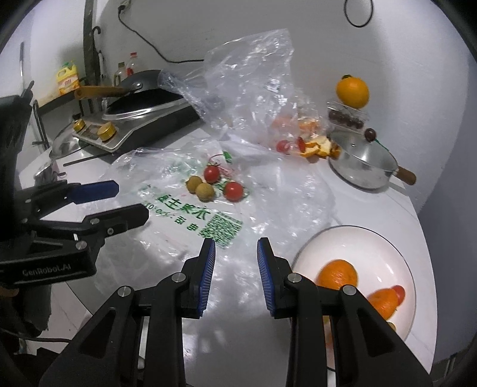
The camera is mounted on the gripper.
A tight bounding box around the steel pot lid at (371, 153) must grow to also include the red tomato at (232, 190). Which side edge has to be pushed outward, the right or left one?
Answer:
left
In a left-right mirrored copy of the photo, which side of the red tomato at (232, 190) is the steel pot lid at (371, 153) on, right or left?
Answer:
left
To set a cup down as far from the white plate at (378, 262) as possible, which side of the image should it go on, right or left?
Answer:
left
